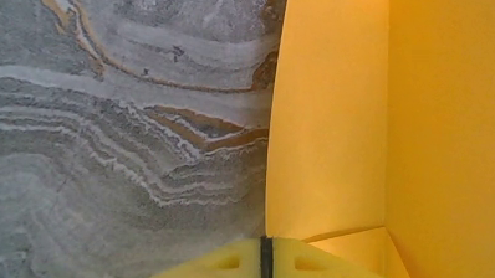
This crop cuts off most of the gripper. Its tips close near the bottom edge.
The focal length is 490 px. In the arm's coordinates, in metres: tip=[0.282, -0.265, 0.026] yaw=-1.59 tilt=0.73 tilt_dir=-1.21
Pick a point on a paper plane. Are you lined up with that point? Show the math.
Paper plane: at (476, 35)
Spot straight below the gripper: (228, 243)
Error right in the picture ≈ 0.047 m
Error up in the picture ≈ 0.042 m
Picture right, in the arm's axes = (cos(yaw), sin(yaw)) = (cos(-1.59), sin(-1.59)) = (-0.019, -1.000)
Picture up, in the arm's axes = (-sin(yaw), cos(yaw)) = (1.000, -0.019)
Move = error right × picture right + error up × picture up = 0.047 × (-0.019, -1.000) + 0.042 × (1.000, -0.019) = (0.041, -0.048) m
Target = tip + move = (0.282, -0.265) + (0.041, -0.048) = (0.323, -0.313) m
Distance to move = √(0.041² + (-0.048)²) = 0.063 m
Lined up (within 0.02 m)? 0.063 ≥ 0.02, so no
